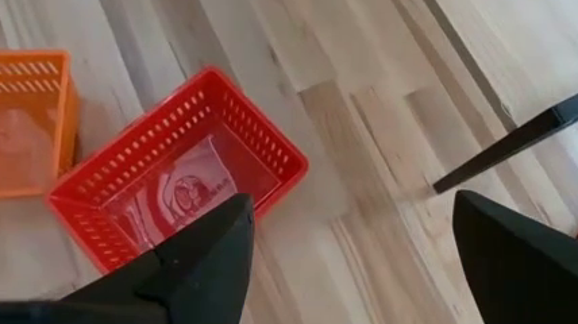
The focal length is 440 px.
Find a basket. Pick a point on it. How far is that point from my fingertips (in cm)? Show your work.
Where the fingertips would meet: at (358, 211), depth: about 10.9 cm
Basket: at (203, 151), depth: about 39.0 cm
Ahead = object depth - fingertip depth = 39.0 - 10.9 = 28.1 cm
Right of the fingertips: about -11.0 cm
Down from the fingertips: about -0.5 cm
Straight-line distance = sqrt(ahead^2 + right^2 + down^2) = sqrt(28.1^2 + (-11.0)^2 + (-0.5)^2) = 30.2 cm
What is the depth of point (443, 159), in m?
0.411
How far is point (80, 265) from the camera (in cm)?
35.0
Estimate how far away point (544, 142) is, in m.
0.427
